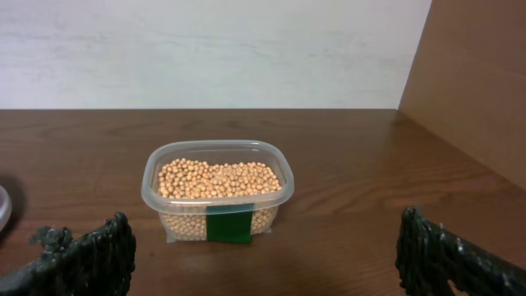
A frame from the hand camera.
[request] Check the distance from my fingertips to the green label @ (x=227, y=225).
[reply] Approx. 0.187 m
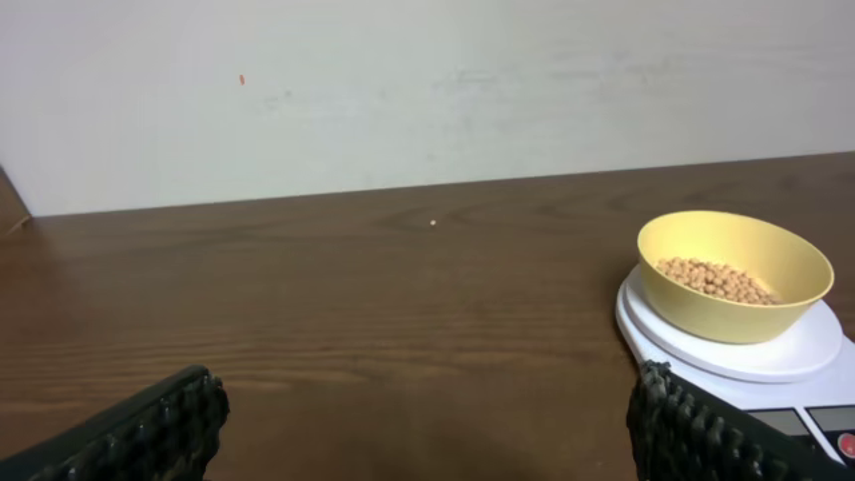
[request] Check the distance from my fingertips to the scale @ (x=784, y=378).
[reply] Approx. 0.301 m
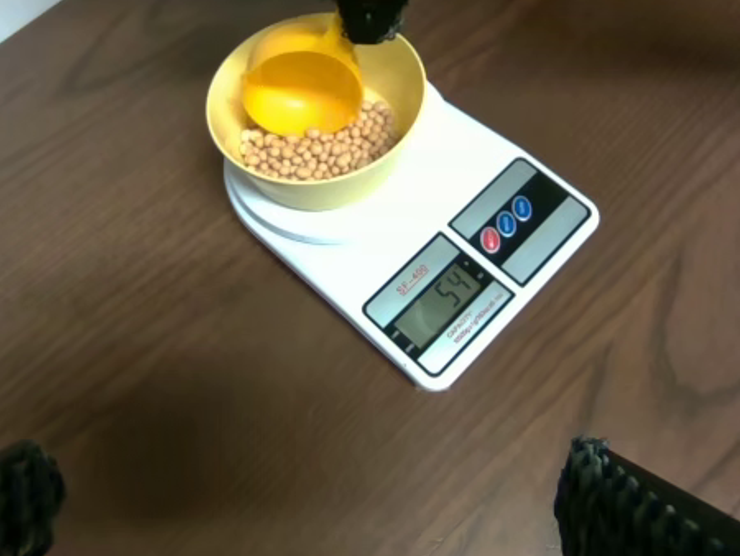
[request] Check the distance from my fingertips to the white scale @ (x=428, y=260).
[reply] Approx. 0.224 m
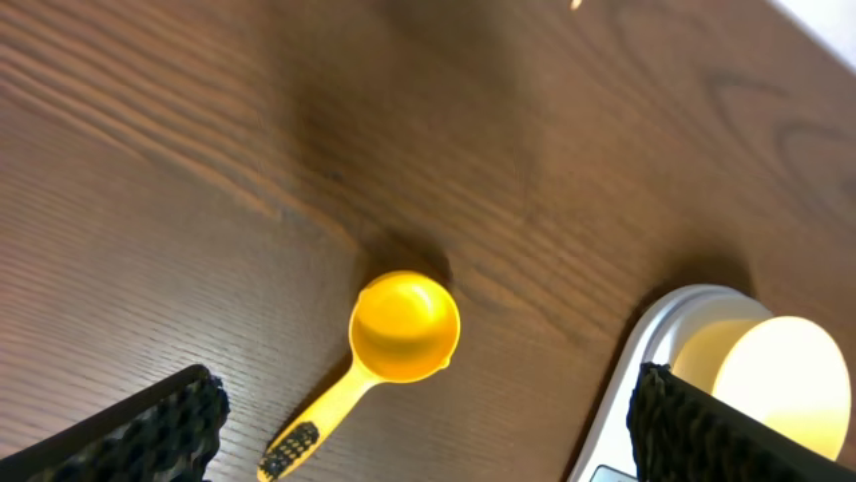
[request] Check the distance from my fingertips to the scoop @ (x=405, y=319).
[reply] Approx. 0.186 m
